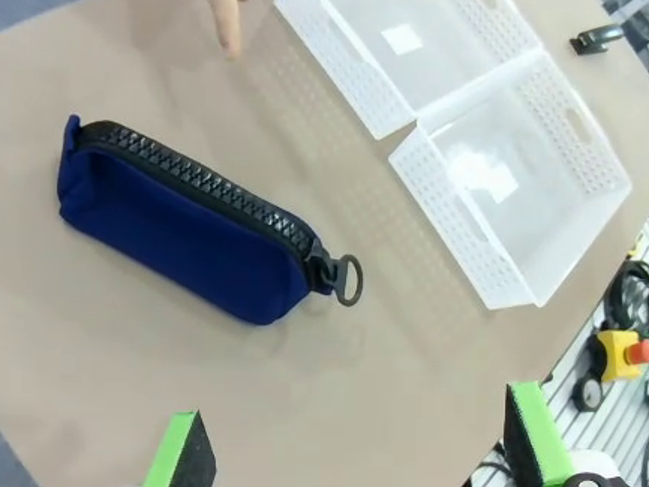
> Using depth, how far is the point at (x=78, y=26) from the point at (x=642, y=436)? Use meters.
1.039 meters
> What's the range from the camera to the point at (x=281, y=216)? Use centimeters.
36.9 centimeters
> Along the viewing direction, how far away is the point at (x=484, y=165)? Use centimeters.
61.8 centimeters
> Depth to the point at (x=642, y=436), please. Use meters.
0.817 meters
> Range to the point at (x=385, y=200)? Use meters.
0.539 meters
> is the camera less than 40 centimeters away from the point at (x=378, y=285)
no
